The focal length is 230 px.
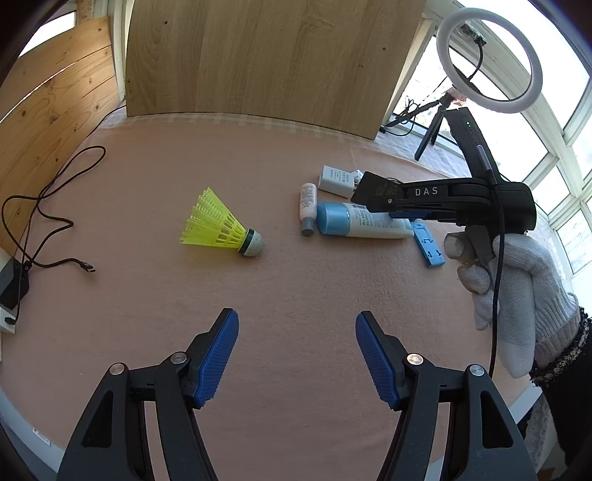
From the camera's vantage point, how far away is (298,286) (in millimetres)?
231

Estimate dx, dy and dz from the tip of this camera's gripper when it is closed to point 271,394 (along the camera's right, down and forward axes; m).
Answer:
(-0.022, 0.091, 0.042)

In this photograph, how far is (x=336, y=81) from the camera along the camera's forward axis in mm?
337

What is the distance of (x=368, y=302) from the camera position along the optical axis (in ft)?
0.786

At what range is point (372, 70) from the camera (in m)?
0.314

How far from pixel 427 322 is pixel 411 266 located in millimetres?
78

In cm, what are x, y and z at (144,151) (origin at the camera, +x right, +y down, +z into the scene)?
(-24.9, -16.3, 28.1)

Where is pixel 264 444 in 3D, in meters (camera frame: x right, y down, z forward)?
(-0.029, 0.169, 0.146)

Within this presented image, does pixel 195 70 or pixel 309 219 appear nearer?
pixel 309 219

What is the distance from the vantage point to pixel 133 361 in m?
0.152

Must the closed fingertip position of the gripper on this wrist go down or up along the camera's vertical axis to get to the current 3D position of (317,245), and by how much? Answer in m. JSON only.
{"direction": "up", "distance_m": 0.043}

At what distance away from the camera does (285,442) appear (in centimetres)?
15.0

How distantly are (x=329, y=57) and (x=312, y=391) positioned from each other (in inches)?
19.58

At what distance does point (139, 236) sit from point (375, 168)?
384 mm

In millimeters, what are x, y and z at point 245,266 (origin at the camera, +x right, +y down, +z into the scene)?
(-53, 15, 229)

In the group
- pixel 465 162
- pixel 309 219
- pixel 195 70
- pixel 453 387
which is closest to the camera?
pixel 453 387

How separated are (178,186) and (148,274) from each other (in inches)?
4.95

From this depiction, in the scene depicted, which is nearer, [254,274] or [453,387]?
[453,387]

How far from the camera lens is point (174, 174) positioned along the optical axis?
0.884 ft

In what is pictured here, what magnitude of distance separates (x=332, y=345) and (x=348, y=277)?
79 millimetres

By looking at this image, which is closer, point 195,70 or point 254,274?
point 254,274

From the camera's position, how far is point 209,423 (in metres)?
0.145

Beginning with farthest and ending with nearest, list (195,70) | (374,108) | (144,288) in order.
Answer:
(374,108)
(195,70)
(144,288)

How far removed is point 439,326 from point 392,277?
96 millimetres

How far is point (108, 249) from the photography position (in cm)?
19.6

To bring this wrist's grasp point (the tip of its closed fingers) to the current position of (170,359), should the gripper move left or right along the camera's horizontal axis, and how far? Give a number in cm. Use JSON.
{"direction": "left", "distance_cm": 4.8}

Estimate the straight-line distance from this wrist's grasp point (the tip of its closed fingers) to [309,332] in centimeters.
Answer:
9.0
